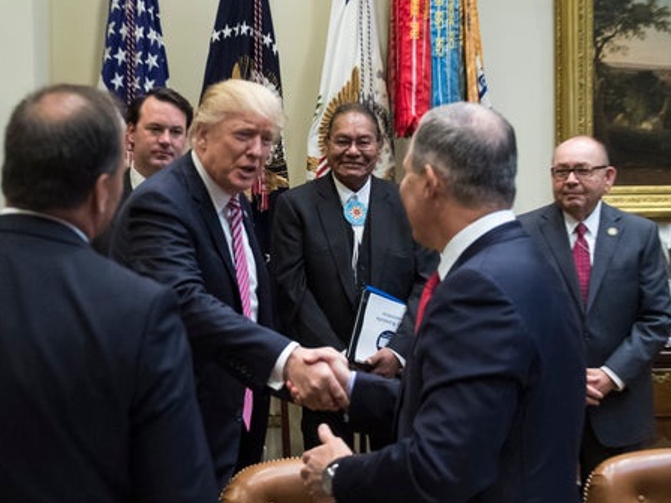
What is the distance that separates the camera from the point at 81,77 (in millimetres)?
4757

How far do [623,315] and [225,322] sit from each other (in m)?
1.79

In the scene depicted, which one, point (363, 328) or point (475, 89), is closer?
point (363, 328)

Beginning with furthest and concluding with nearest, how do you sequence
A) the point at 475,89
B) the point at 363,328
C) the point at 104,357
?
the point at 475,89, the point at 363,328, the point at 104,357

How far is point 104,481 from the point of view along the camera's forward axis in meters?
1.44

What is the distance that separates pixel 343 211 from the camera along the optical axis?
151 inches

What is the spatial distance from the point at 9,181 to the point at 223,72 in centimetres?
321

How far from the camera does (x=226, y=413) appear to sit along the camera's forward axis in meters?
2.70

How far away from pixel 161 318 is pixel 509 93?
12.8 feet

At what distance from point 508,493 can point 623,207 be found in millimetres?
3664

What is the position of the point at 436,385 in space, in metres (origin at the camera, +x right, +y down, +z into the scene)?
(0.18, 0.23, 1.67)

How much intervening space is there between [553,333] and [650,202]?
3616mm

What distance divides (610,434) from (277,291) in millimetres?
1383

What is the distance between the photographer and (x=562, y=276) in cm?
365

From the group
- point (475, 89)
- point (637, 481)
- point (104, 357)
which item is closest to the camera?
point (104, 357)

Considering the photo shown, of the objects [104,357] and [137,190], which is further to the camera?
[137,190]

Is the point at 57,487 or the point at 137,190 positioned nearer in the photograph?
the point at 57,487

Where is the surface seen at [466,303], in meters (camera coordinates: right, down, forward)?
(0.23, 0.09, 1.69)

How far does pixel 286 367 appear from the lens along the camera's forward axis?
2.54 m

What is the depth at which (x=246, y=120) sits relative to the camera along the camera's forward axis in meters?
2.69

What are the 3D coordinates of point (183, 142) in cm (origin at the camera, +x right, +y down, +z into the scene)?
(-60, -43, 372)

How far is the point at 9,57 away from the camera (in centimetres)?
402

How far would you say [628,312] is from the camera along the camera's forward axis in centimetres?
368
